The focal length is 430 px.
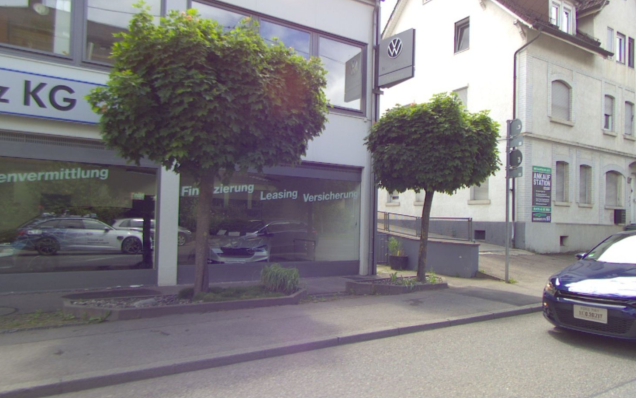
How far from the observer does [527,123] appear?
1596 cm

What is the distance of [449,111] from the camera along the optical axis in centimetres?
860

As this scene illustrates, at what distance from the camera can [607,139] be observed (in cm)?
1906

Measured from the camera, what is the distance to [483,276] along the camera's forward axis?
9.65m

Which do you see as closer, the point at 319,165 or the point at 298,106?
the point at 298,106

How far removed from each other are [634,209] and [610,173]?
2520 millimetres

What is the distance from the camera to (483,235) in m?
16.9

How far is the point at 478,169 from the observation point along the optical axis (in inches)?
365

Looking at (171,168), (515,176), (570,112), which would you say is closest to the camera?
(171,168)

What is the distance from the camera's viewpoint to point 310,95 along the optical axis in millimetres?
7020

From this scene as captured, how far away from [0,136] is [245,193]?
10.0 m

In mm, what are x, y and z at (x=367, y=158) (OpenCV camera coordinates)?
(1342, -1058, 11868)

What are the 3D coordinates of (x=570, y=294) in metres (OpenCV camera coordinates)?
(3.38, 1.23, 5.81)

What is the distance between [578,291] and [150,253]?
312 inches

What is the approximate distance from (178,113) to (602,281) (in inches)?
236

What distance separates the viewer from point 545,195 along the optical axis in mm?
16615

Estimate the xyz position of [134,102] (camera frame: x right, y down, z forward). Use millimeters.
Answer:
(-2506, -1253, 5829)

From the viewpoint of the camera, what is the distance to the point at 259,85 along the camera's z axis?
19.9ft

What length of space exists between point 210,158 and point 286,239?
28.7 feet

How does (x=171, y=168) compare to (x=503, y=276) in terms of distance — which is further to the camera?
(x=503, y=276)

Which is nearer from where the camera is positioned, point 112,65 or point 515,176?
point 112,65

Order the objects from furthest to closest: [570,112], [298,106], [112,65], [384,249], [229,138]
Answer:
[570,112], [384,249], [298,106], [229,138], [112,65]

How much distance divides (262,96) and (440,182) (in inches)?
219
